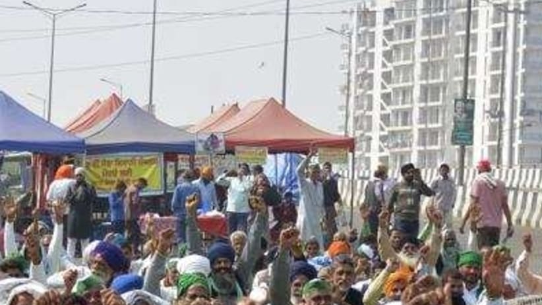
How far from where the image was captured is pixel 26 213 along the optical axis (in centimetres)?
3051

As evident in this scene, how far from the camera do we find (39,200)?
3228 centimetres

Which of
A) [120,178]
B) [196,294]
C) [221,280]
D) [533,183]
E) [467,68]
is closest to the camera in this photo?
[196,294]

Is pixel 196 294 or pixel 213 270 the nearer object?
pixel 196 294

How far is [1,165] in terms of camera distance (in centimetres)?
3223

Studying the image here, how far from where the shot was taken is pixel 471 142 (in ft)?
118

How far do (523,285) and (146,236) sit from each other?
14.9 ft

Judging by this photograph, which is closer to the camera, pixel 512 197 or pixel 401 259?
pixel 401 259

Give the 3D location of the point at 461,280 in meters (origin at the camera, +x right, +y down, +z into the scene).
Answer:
(1.08, 0.73, 11.42)

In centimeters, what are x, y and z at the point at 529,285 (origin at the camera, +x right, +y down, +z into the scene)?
(157, 81, 1224)

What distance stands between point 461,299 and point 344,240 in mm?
8306

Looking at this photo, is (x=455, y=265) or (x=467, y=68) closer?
(x=455, y=265)

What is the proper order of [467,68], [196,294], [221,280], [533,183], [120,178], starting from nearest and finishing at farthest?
1. [196,294]
2. [221,280]
3. [120,178]
4. [467,68]
5. [533,183]

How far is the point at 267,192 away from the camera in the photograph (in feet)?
88.0

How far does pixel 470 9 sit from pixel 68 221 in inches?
571

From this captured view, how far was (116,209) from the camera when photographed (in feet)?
95.8

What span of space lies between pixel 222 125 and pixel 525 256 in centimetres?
2575

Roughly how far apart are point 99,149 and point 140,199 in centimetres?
190

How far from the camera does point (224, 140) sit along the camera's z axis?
3357 cm

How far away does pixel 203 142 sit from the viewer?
3249 cm

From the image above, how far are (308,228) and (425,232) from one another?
7.47 m

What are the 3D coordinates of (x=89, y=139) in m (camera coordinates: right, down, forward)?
(-2.84, -0.21, 31.23)

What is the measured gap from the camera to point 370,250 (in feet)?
64.2
